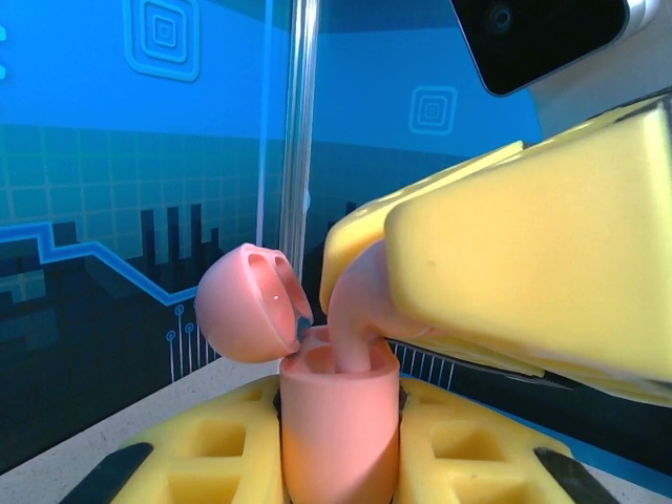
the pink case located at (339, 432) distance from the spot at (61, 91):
54.5 centimeters
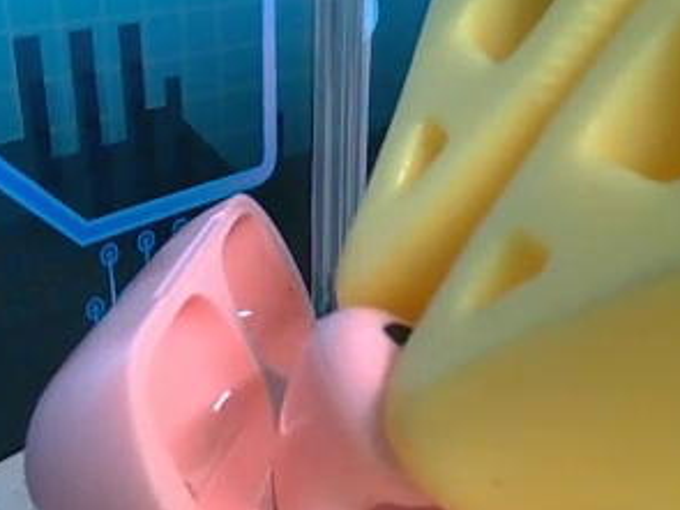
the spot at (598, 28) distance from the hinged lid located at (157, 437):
4.2 centimeters
